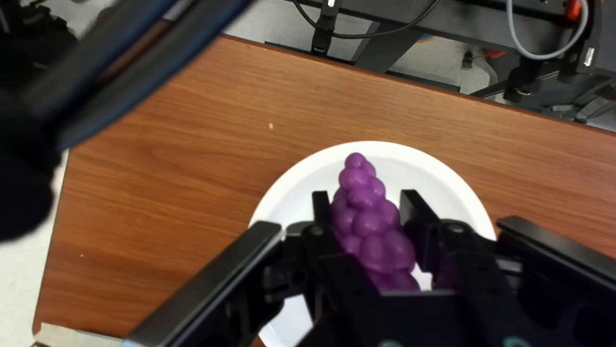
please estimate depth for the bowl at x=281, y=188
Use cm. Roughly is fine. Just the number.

28

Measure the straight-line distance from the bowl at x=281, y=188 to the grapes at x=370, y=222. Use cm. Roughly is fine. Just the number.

16

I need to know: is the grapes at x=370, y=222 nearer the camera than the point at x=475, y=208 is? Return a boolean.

true

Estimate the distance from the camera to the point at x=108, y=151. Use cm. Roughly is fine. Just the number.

35

